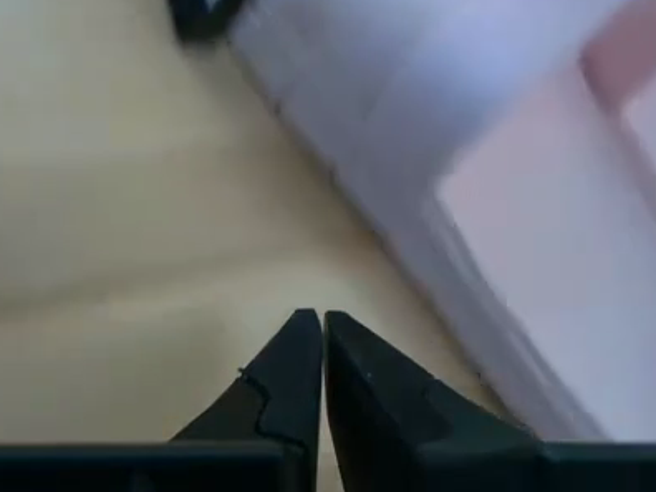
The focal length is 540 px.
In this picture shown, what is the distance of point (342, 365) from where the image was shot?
0.085 m

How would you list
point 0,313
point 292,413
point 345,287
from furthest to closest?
point 345,287
point 0,313
point 292,413

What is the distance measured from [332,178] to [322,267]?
2.8 centimetres

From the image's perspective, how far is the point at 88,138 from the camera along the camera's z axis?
4.92 inches

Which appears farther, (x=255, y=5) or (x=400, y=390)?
(x=255, y=5)

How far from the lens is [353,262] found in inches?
6.65

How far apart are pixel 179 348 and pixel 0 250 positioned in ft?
0.157

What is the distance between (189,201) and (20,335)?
0.170 ft

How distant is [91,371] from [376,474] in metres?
0.079

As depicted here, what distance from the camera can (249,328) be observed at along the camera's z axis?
0.145 metres

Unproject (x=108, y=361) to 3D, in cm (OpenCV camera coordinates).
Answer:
(-5.2, 2.8, 12.3)

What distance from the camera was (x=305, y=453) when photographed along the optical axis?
0.184ft

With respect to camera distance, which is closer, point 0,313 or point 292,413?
point 292,413

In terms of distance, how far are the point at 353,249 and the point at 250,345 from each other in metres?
0.046

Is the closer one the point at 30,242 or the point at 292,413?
the point at 292,413

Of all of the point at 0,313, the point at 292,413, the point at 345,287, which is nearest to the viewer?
the point at 292,413

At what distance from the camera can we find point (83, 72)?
0.412 feet

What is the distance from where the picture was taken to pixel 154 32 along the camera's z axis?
5.42 inches

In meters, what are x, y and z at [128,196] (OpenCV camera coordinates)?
(-0.050, -0.012, 0.129)

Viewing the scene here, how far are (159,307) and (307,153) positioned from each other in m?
0.065

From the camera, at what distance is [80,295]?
0.120 m

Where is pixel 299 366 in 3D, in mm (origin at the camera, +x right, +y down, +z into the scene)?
(-4, 17, 78)

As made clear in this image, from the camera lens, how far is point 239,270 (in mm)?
145
